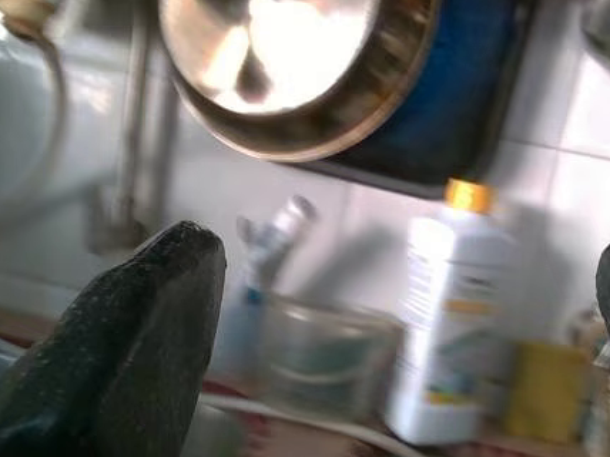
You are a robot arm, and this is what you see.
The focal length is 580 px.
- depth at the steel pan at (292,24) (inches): 19.1
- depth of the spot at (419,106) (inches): 19.6
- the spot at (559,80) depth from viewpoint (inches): 20.7
